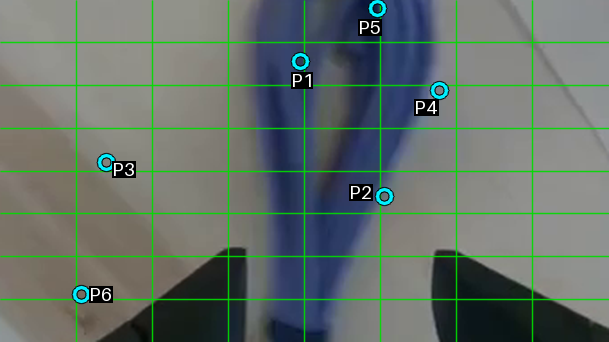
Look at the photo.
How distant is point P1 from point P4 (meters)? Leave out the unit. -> 0.032
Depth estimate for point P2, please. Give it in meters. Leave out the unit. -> 0.131
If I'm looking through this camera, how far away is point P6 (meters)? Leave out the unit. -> 0.138
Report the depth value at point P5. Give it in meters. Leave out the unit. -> 0.117
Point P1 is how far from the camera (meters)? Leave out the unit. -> 0.117
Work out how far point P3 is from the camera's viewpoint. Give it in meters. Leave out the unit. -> 0.130
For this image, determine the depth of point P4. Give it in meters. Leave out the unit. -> 0.127
